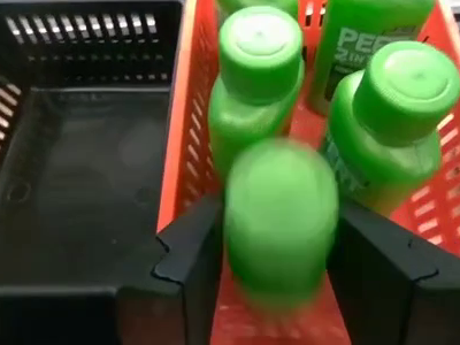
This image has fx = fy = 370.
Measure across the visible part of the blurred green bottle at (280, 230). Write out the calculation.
True size ≈ 4.6 cm
Endpoints: (277, 312), (284, 138)
Size in the image = √((284 - 277)² + (312 - 138)²) = 174 px
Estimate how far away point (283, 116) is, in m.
0.108
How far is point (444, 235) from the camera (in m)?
0.142
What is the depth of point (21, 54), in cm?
19.2
